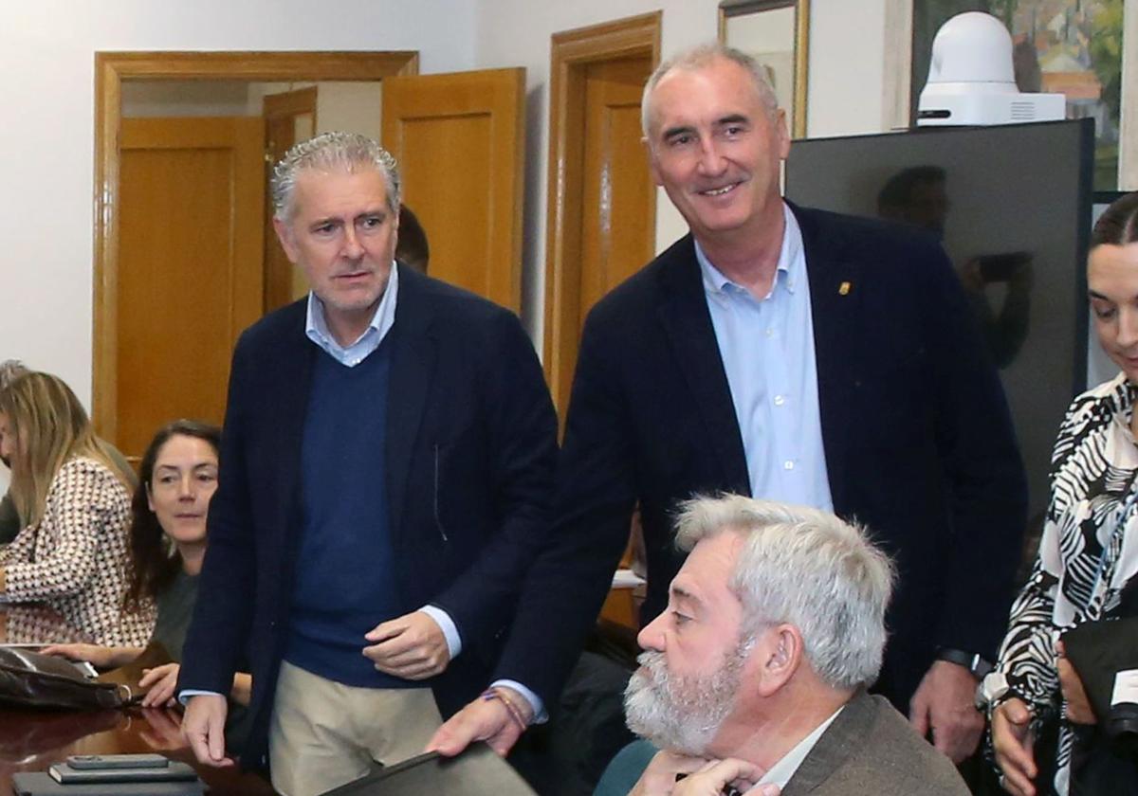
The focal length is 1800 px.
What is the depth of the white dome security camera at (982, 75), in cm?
362.7
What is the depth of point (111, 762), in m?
2.42
